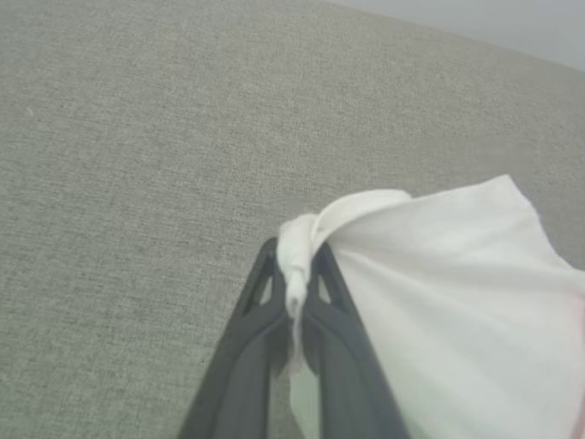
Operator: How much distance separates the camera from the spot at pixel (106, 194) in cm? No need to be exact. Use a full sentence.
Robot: Seen from the camera, the spot at pixel (106, 194) lies at a depth of 20cm.
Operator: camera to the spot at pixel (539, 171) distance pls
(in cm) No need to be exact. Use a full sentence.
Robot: The spot at pixel (539, 171) appears at a camera distance of 27cm.
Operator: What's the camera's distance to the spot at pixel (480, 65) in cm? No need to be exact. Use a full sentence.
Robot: From where the picture was taken, the spot at pixel (480, 65) is about 36cm away.
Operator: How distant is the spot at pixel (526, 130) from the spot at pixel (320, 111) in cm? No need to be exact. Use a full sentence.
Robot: A string stretched from the spot at pixel (320, 111) to the spot at pixel (526, 130) would measure 16cm.
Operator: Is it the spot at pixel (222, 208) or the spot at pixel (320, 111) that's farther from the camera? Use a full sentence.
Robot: Comparing the spot at pixel (222, 208) with the spot at pixel (320, 111), the object at greater depth is the spot at pixel (320, 111).
